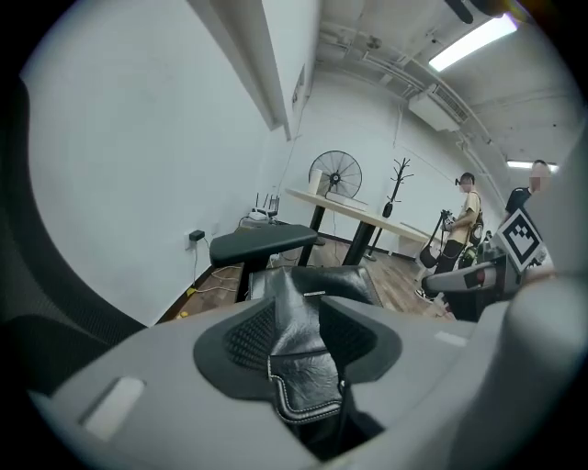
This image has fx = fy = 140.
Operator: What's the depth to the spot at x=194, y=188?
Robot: The depth is 56 cm.
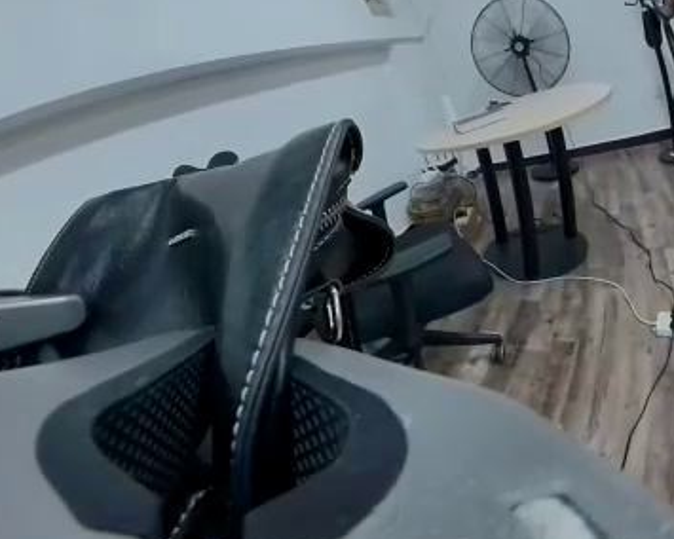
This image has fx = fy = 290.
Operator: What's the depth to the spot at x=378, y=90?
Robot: The depth is 195 cm.
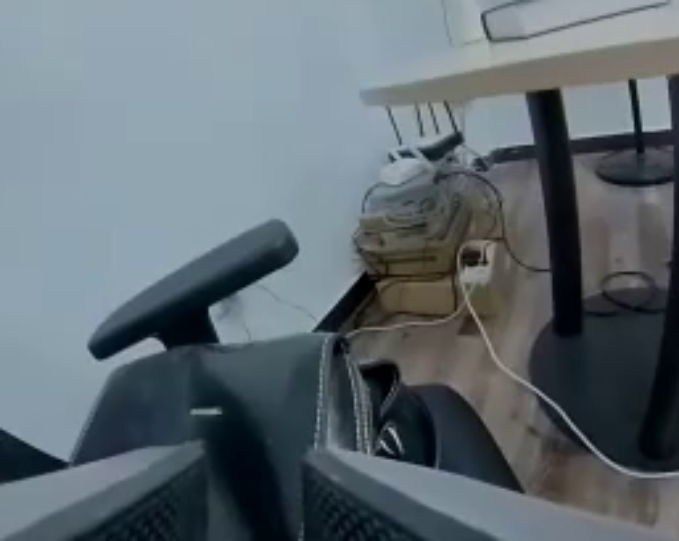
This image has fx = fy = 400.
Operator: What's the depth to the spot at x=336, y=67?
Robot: The depth is 132 cm.
